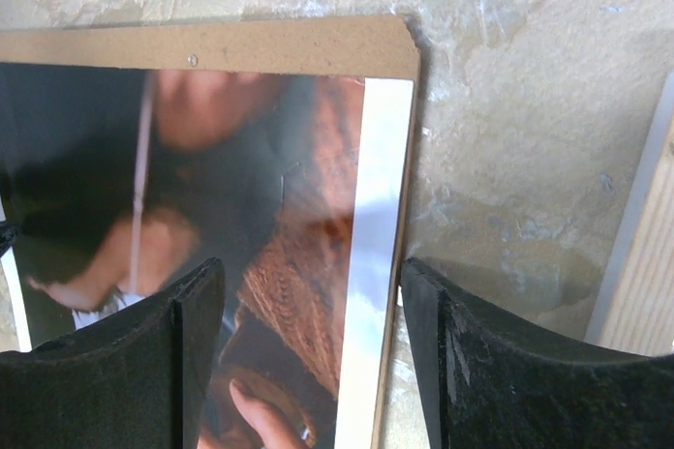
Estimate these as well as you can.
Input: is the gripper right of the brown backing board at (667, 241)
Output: no
